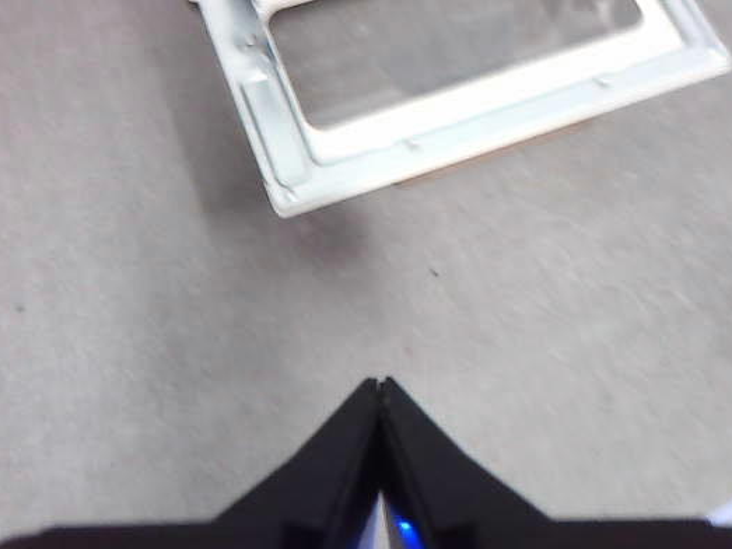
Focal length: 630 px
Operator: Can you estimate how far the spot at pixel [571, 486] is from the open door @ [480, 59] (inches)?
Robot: Roughly 10.8 inches.
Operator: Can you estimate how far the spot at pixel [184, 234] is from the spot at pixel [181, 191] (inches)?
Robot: Roughly 1.1 inches.
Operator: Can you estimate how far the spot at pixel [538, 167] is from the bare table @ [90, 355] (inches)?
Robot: Roughly 11.4 inches.
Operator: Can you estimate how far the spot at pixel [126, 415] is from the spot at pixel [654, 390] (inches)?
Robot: Roughly 11.6 inches.
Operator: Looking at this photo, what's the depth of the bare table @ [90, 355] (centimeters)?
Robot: Approximately 35.7 centimeters.
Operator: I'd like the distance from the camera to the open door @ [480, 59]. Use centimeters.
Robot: Around 42.4 centimeters.
